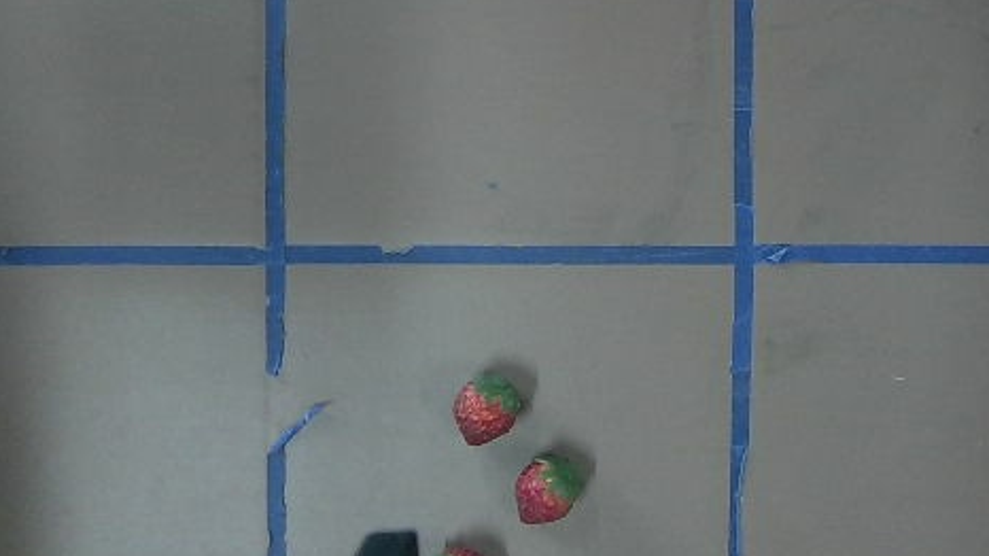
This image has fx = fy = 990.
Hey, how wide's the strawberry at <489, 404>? Approx. 3.3 centimeters
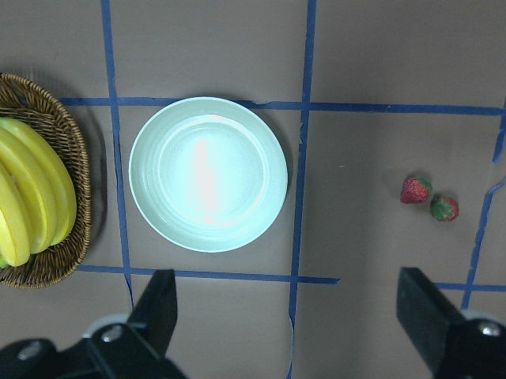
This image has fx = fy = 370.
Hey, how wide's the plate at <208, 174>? Approx. 19.7 centimeters
